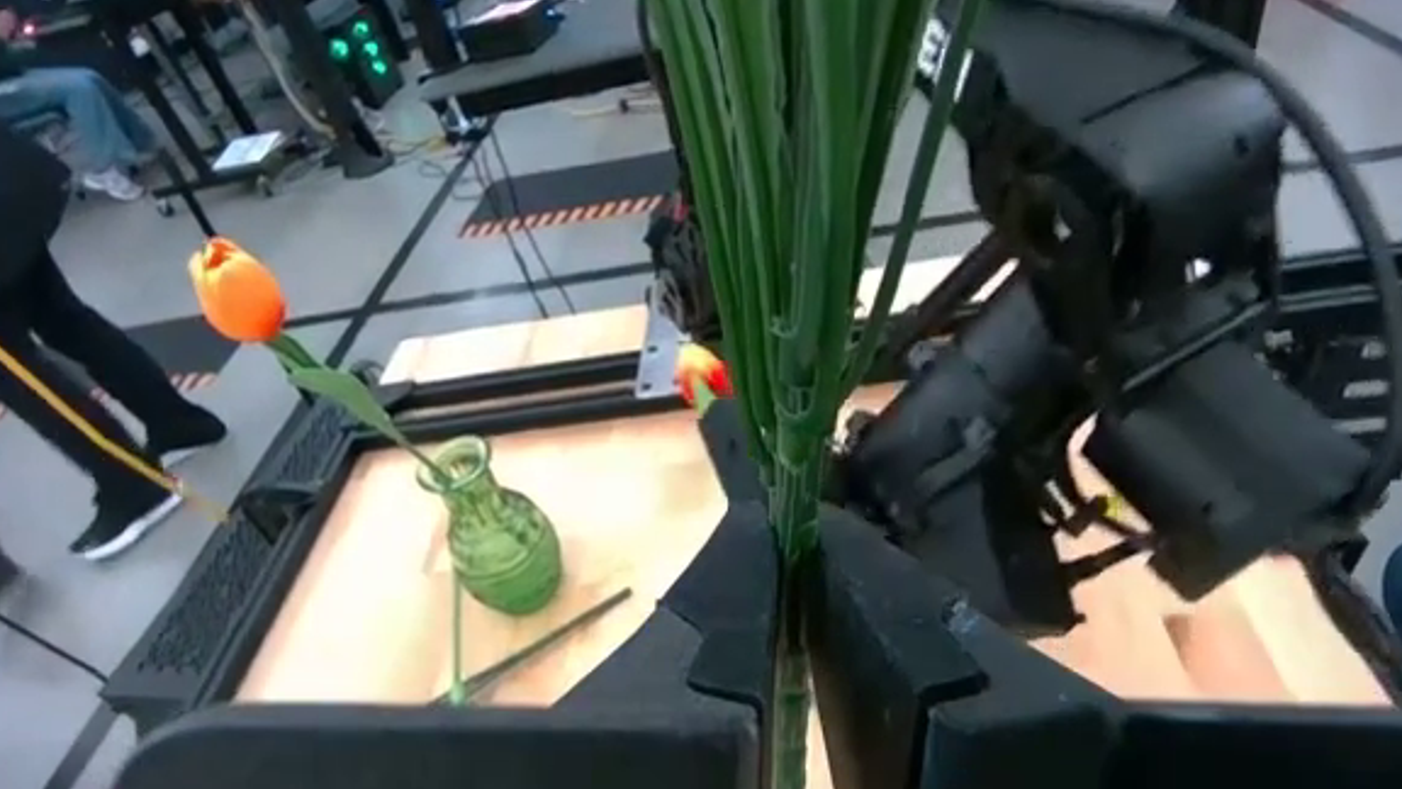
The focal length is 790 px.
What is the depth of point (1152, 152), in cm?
21.1
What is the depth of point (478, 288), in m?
2.755
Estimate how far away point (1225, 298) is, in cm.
24.2
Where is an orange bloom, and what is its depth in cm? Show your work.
Location: (239, 298)
Edge pixels: (209, 320), (264, 265)
Span in the image = sqrt((264 - 209)^2 + (320 - 265)^2) = 78 px
True span ≈ 3.3 cm
Distance from the camera = focal length * true span / span in the image = 790 * 3.3 / 78 = 33.4 cm
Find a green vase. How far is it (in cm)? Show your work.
Location: (505, 546)
Edge pixels: (449, 548), (534, 505)
Span in the image = sqrt((534 - 449)^2 + (548 - 505)^2) = 95 px
True span ≈ 6.2 cm
Distance from the camera = focal length * true span / span in the image = 790 * 6.2 / 95 = 51.6 cm
